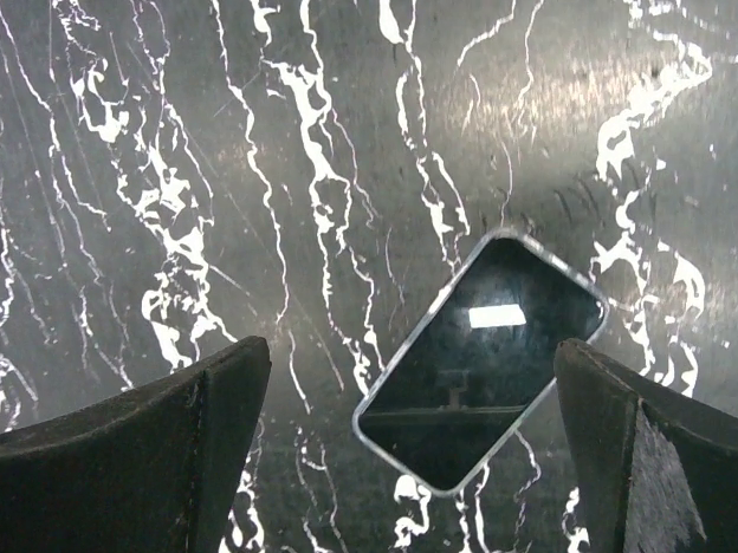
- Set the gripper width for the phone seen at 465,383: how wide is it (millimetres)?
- About 77 mm
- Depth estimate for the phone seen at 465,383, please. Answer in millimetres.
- About 285 mm
